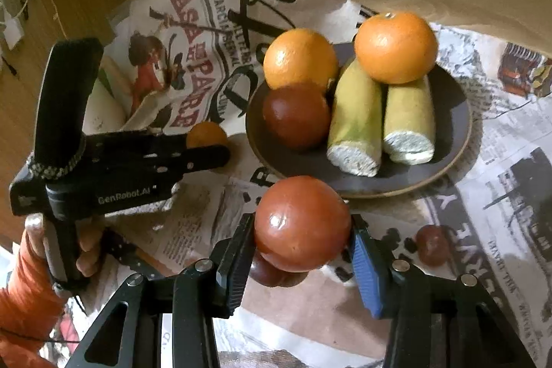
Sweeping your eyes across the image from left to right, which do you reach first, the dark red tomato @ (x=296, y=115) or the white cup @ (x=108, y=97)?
The white cup

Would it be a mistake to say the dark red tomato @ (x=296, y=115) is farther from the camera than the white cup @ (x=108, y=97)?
Yes

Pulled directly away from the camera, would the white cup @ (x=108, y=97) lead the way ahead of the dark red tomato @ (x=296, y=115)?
Yes

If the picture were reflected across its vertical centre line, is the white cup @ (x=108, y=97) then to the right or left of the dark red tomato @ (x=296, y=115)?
Right

